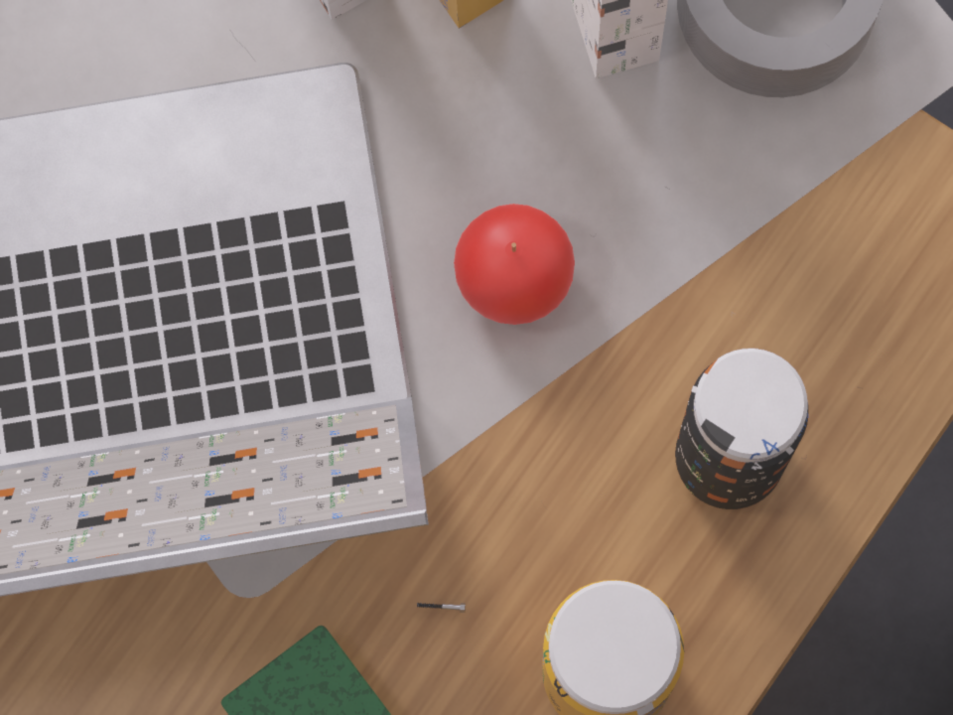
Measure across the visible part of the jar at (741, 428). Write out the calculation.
True size ≈ 5.8 cm
Opposite edges: (686, 410), (796, 447)
Size in the image = sqrt((796 - 686)^2 + (447 - 410)^2) = 116 px
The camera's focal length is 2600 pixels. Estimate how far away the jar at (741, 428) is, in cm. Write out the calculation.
Distance = focal length * true size / size in the image = 2600 * 5.8 / 116 = 130.0 cm
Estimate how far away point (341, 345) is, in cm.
144.2
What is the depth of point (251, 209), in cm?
146.1
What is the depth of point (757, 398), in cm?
129.3
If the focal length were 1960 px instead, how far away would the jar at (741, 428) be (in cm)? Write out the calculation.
Distance = focal length * true size / size in the image = 1960 * 5.8 / 116 = 98.0 cm
